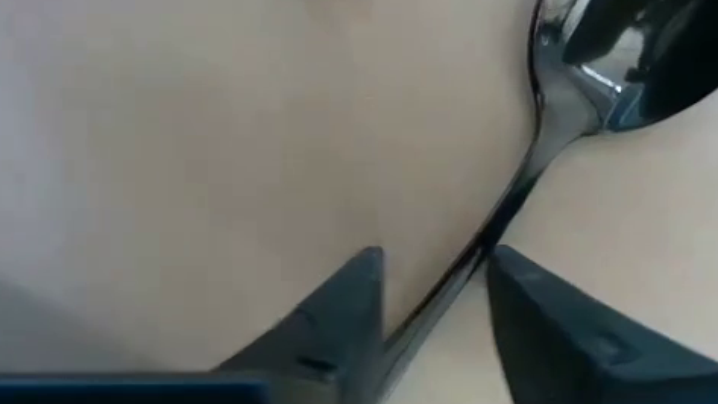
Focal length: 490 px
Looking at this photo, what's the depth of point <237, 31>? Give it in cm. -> Point <237, 31> sits about 10.5 cm away.
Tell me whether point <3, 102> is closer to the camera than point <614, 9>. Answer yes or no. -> no
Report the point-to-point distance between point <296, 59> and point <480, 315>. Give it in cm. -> About 7.6 cm apart.
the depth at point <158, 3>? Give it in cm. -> Roughly 10.5 cm.
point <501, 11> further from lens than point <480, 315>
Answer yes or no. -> no
